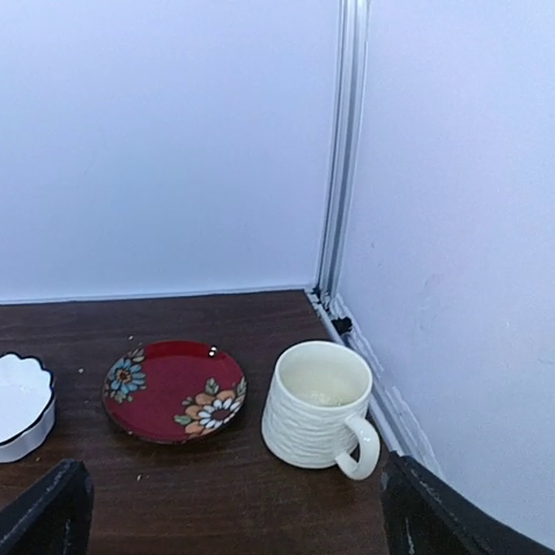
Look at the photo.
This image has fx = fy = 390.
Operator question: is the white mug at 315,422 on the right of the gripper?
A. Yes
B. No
A

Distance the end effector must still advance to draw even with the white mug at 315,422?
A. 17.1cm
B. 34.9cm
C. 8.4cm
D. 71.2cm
A

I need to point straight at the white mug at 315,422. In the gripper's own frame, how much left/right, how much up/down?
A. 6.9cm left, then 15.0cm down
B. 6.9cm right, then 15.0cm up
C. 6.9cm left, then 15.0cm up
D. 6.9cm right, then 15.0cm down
D

